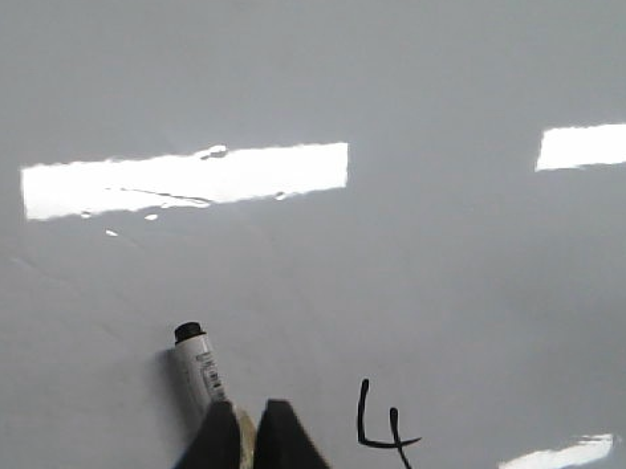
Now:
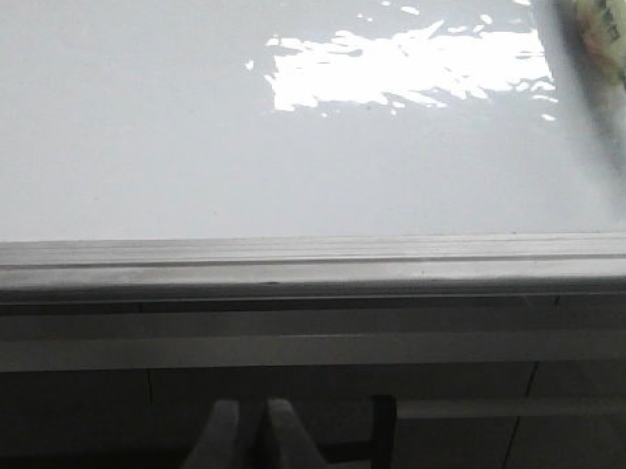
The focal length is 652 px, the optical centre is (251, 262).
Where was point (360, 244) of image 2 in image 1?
out of view
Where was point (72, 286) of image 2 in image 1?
out of view
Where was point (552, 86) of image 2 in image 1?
out of view
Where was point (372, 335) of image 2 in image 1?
out of view
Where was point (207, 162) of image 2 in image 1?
out of view
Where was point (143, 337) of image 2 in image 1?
out of view
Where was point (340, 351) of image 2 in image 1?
out of view
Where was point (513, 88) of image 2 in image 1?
out of view
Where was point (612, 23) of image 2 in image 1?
out of view
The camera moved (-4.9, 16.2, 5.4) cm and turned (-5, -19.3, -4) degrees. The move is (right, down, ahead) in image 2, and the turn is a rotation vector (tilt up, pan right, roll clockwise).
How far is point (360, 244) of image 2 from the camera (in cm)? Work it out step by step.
Same point in image 1: out of view, so can't triangulate
Depth ≈ 24.1 cm
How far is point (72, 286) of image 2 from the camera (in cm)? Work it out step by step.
Same point in image 1: out of view, so can't triangulate
Depth ≈ 23.1 cm
